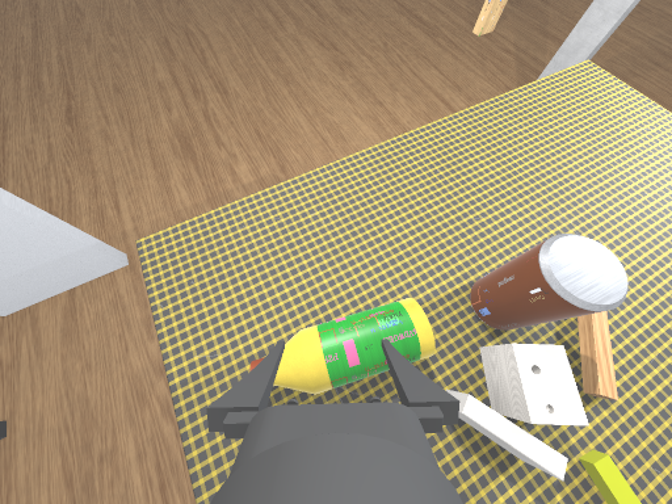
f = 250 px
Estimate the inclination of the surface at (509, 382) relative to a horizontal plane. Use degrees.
90
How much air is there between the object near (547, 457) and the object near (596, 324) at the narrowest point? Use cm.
9
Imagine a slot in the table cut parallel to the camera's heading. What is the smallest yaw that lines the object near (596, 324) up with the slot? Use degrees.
17
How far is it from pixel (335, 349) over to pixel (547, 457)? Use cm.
19
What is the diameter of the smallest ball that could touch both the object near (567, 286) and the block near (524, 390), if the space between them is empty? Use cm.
2
